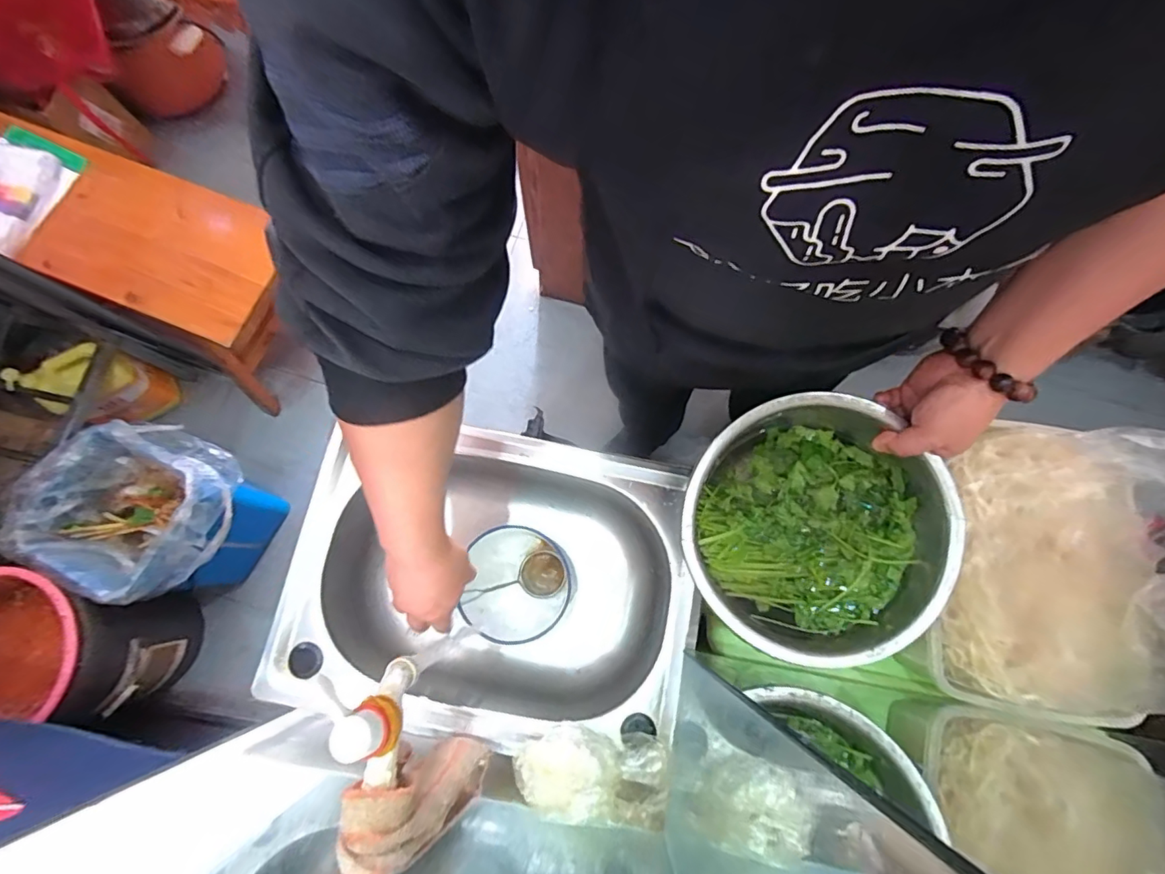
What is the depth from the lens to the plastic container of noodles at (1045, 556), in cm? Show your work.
Edge pixels: (1043, 426), (1045, 718)
Actual size across the view ≈ 30.4 cm
Size in pixels = √((1045 − 1043)² + (718 − 426)²) = 292 px
Focal length ≈ 530 px
Depth = focal length × actual size ÷ size in pixels = 530 × 30.4 ÷ 292 = 55.2 cm
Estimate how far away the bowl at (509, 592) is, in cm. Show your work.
Edge pixels: (515, 525), (515, 645)
Actual size across the view ≈ 16.5 cm
Size in pixels = 645 − 525 = 120 px
Depth = focal length × actual size ÷ size in pixels = 530 × 16.5 ÷ 120 = 72.9 cm
